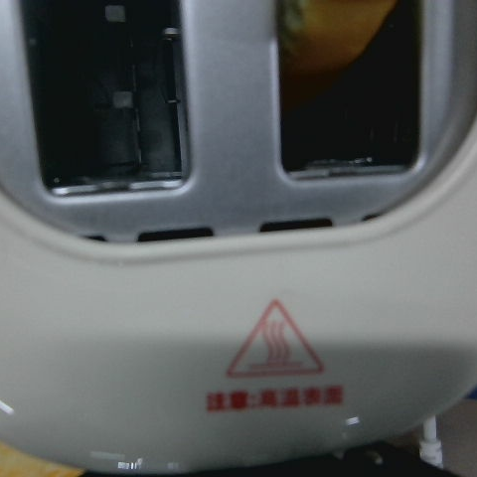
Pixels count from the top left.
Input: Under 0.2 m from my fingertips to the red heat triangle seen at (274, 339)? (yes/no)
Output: Yes.
